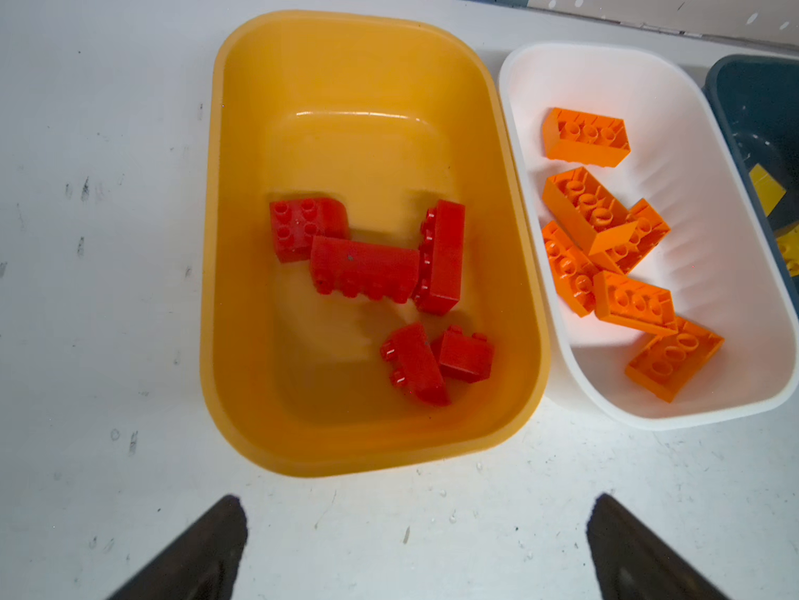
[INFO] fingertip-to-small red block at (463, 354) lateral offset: 0.030 m right
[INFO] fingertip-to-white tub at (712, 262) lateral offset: 0.217 m right
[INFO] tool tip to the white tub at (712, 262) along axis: 0.177 m
